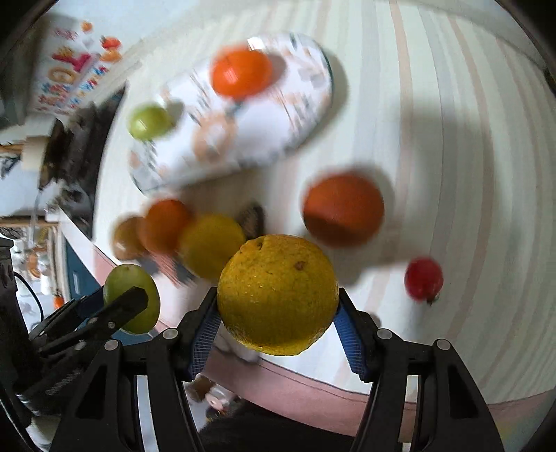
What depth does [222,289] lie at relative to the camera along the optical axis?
0.321ft

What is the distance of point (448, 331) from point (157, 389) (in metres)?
0.20

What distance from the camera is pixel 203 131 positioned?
210 mm

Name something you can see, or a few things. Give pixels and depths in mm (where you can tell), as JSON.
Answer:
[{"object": "yellow citrus", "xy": [278, 296], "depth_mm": 83}, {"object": "oval plate", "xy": [263, 138], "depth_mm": 179}, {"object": "desk", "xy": [451, 138]}]

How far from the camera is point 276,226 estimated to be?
0.19 m

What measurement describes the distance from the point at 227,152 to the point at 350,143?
0.12m

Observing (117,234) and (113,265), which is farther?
(113,265)

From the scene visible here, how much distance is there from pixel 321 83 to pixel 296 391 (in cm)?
29.1

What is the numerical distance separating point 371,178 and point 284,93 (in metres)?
0.11

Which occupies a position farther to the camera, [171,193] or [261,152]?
[171,193]

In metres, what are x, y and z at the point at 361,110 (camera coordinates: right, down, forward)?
(0.073, -0.109, 0.153)

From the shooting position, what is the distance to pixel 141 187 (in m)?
0.23

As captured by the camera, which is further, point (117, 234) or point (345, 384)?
point (117, 234)

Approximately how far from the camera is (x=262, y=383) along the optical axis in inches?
7.76

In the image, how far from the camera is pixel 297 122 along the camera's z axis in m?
0.16

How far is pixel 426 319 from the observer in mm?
136

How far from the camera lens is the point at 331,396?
167 mm

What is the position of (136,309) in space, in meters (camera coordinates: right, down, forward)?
(-0.104, 0.054, 0.128)
